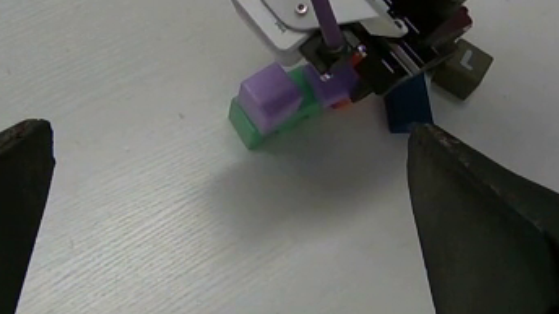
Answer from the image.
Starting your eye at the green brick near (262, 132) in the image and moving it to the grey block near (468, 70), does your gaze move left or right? right
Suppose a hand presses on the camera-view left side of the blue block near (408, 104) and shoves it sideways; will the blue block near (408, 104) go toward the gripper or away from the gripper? away from the gripper
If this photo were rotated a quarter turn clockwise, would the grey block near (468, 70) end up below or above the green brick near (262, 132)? below
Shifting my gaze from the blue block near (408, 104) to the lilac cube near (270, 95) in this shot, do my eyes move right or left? left
